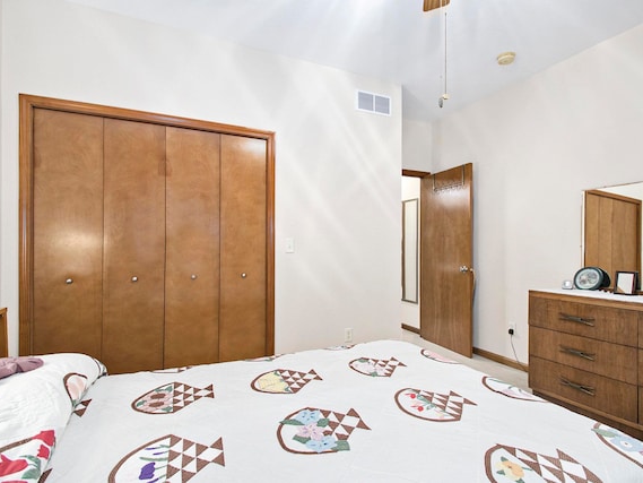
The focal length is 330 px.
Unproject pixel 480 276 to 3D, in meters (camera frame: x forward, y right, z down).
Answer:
(3.57, 1.75, 0.38)

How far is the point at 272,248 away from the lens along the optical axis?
2.74 m

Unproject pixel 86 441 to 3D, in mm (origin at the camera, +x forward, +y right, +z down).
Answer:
(927, -632, 539)

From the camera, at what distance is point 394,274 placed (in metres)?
3.20

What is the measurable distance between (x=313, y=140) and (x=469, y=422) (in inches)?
95.4

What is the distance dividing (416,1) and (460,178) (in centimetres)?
195

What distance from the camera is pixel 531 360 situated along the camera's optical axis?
2.52m

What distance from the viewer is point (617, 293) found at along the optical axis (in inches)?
90.3

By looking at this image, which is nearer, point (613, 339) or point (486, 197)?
point (613, 339)

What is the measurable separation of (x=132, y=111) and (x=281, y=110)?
1084mm

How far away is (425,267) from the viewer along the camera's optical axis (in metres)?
4.20

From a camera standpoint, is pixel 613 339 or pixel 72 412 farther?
pixel 613 339

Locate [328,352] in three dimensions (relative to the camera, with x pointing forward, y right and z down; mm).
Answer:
(1720, 38, 572)

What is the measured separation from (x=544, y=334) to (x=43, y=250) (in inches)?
138

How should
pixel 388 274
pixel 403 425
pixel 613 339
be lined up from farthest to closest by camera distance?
pixel 388 274, pixel 613 339, pixel 403 425

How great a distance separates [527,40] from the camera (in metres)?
2.50

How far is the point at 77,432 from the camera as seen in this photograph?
0.97 m

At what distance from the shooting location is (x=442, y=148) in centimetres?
404

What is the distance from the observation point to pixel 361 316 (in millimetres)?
3047

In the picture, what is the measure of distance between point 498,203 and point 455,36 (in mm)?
1673

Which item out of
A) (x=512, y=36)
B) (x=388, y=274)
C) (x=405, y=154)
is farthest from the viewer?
(x=405, y=154)

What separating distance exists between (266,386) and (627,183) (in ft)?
9.40
